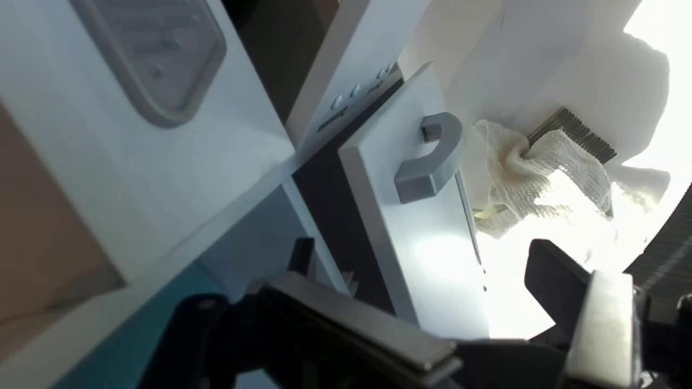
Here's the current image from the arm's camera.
From the viewpoint of this photo, pixel (417, 336) is 0.085 metres away.
Relative to the camera, the crumpled white cloth at pixel (546, 168) sits at a depth of 0.409 metres.
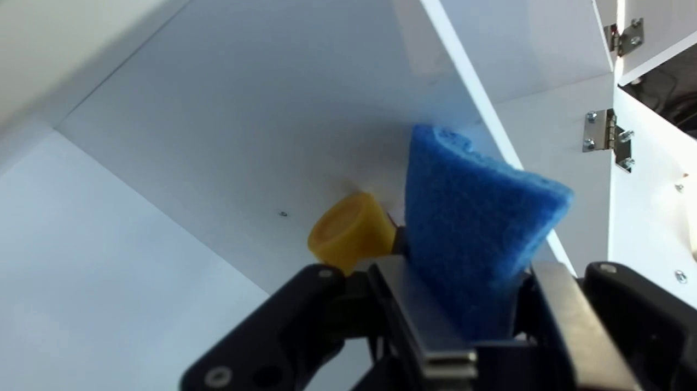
From the viewpoint of this photo, pixel (590, 117) is 0.323 metres away.
Relative to the camera, the blue cloth at pixel (479, 211) sits at a depth of 0.110 metres.
